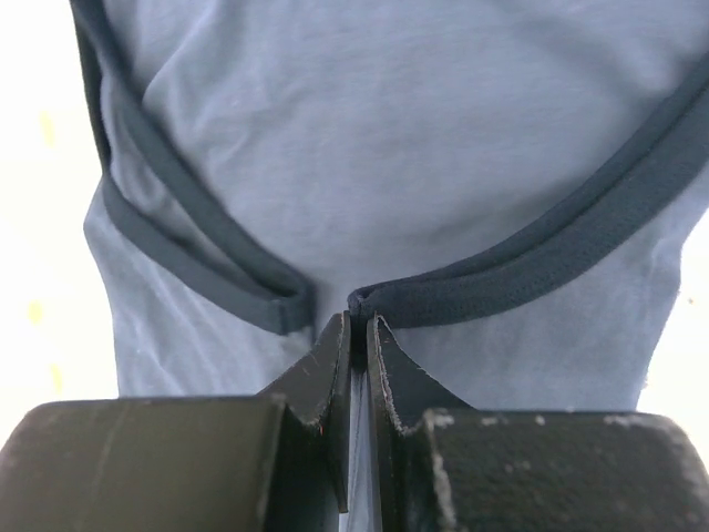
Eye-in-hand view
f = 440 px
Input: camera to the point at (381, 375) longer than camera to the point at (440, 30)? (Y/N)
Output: N
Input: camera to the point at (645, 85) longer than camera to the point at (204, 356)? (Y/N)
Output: N
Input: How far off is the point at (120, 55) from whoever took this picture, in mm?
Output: 205 millimeters
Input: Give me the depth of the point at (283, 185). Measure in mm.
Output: 196 millimeters
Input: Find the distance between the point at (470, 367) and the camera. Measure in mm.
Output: 184 millimeters
